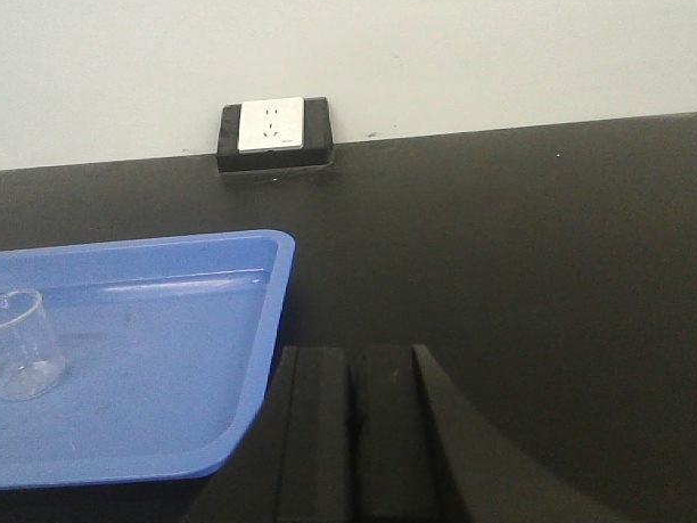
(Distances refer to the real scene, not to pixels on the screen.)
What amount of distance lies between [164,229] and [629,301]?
1.445 feet

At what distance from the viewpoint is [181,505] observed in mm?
290

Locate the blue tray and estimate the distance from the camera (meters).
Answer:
(162, 383), 0.375 meters

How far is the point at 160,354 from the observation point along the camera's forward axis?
400 mm

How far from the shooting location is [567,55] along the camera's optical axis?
73.2 centimetres

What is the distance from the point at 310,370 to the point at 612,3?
76.8 centimetres

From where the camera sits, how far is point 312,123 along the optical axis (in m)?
0.739

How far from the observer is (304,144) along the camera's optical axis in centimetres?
72.2

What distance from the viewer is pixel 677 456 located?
288 millimetres

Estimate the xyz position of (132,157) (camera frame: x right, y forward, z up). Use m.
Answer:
(-0.314, 0.825, 0.151)

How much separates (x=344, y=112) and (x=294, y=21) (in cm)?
13.4

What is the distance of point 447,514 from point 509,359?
0.996ft

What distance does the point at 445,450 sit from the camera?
0.081 m

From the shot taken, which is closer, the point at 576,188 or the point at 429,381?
the point at 429,381

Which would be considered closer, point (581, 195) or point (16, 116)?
point (581, 195)

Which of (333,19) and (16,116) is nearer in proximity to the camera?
(333,19)

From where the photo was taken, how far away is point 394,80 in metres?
0.756

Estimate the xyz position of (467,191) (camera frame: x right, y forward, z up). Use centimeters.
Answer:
(12.8, 60.1, 7.4)

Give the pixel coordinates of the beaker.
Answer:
(24, 343)
